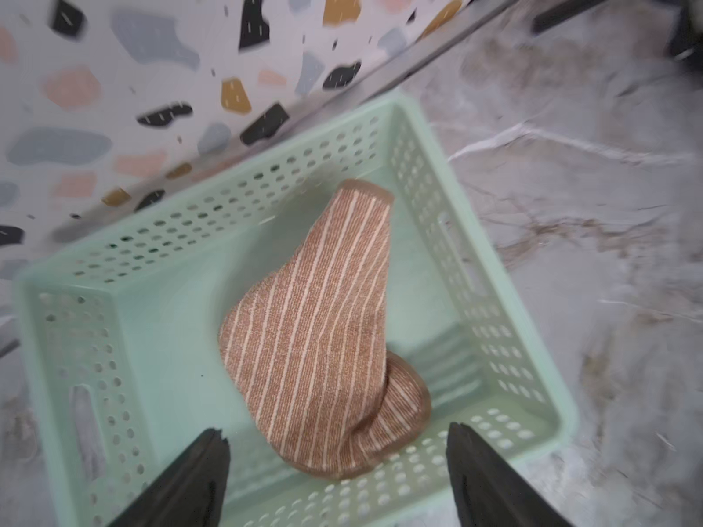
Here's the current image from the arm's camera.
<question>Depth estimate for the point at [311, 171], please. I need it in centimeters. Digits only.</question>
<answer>25.9</answer>
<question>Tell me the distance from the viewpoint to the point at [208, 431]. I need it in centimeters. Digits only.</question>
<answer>8.6</answer>
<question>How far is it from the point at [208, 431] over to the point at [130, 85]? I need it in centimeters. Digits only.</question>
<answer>23.0</answer>
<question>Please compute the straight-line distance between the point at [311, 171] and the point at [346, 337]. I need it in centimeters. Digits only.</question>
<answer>13.7</answer>
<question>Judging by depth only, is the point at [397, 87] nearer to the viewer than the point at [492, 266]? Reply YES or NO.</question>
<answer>NO.</answer>
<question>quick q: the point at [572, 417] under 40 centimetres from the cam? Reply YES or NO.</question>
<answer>YES.</answer>
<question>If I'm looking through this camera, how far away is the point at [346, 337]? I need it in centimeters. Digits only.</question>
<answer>24.2</answer>
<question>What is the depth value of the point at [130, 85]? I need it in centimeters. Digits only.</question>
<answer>20.2</answer>
